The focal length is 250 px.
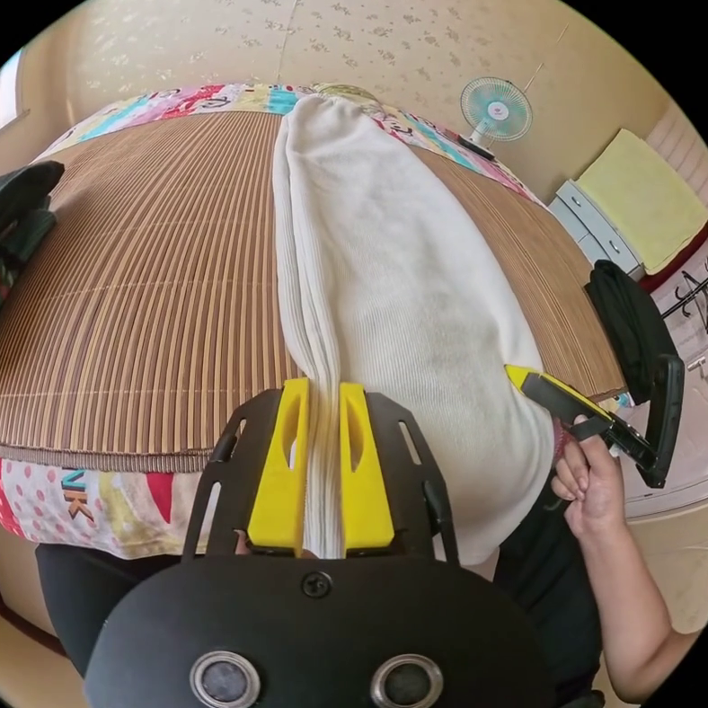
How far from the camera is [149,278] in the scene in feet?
0.538

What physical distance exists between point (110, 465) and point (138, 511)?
0.033m

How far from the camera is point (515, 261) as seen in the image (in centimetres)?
40.1

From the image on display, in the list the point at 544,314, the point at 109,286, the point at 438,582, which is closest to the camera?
the point at 438,582

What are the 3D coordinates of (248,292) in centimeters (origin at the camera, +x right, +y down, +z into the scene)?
(-8.1, -5.0, 18.5)

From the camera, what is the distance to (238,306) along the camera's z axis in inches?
6.96

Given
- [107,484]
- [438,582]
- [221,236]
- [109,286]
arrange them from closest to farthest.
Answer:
[438,582] → [107,484] → [109,286] → [221,236]

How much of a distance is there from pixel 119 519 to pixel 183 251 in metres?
0.217

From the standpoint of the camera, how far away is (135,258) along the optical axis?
0.168 metres

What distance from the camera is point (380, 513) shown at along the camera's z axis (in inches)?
2.48

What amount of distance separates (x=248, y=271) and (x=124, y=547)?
0.229m

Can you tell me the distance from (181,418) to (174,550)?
0.316ft

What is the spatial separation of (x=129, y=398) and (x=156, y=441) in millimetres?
36

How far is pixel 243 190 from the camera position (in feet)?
0.822

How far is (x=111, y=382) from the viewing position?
11.9 centimetres

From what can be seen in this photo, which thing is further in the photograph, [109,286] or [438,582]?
[109,286]

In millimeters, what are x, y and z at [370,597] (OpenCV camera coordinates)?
(5, 50, 37)

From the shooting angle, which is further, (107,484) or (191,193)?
(191,193)

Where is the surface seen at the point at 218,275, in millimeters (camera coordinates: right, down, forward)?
(-108, -67, 184)

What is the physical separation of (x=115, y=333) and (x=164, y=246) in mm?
97

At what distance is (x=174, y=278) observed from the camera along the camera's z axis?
17.1 cm

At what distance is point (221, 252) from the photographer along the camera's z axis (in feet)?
0.641

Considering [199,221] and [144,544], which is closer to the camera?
[144,544]
